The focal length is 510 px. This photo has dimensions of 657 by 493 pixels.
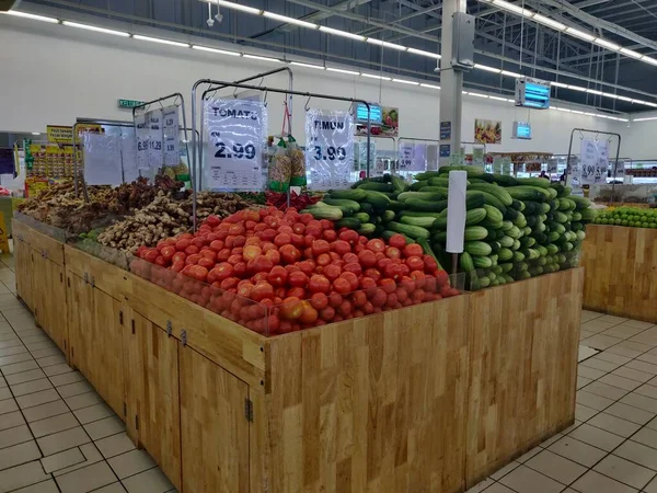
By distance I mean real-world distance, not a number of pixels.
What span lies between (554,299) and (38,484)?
3.22m

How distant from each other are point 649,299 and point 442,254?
4.56 meters

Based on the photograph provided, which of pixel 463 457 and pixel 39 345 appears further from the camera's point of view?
pixel 39 345

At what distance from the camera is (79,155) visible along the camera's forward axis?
956cm

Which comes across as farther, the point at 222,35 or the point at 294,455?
the point at 222,35

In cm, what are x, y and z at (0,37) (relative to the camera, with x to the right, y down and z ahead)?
(-695, -442, 1077)

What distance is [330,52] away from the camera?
51.6ft

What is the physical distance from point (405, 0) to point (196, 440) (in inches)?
533

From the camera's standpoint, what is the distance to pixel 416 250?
2.61m

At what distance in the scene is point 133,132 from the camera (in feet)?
17.8

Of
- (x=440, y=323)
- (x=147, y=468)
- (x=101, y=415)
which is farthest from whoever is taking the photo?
(x=101, y=415)

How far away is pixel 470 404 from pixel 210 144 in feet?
7.02

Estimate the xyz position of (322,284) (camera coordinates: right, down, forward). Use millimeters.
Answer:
(-25, 159, 2139)

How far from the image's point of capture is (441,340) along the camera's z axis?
2480mm

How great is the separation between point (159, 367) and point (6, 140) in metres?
11.4

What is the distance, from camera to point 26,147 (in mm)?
10258

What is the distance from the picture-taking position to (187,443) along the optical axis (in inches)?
96.3

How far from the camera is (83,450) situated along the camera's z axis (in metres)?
3.16

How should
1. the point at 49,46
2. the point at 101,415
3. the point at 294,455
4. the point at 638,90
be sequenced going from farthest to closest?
the point at 638,90 → the point at 49,46 → the point at 101,415 → the point at 294,455

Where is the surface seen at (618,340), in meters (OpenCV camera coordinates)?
(3.10, 1.00, 5.44)

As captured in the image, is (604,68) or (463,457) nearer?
(463,457)

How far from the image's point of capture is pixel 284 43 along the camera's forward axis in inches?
581

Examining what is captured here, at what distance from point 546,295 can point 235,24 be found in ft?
40.5
